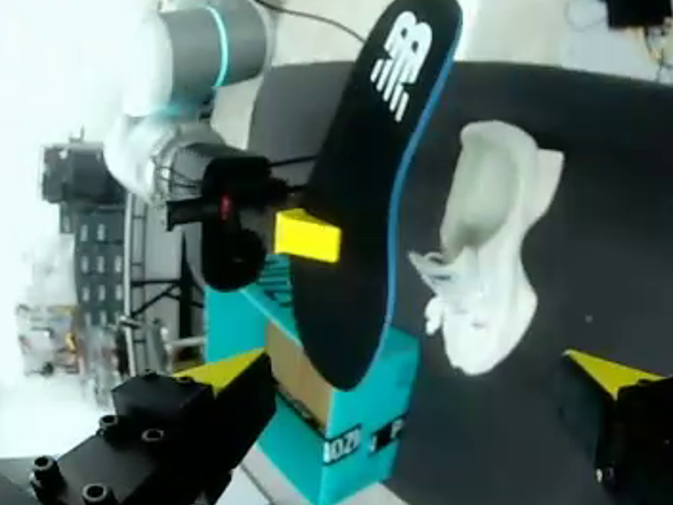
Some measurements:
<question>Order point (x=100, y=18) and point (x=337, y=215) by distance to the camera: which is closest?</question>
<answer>Point (x=337, y=215)</answer>
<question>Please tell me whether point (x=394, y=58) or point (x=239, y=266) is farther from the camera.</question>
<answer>Point (x=239, y=266)</answer>
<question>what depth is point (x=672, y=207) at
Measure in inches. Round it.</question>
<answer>12 in</answer>
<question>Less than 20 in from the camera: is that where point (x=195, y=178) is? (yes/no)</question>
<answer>Yes</answer>
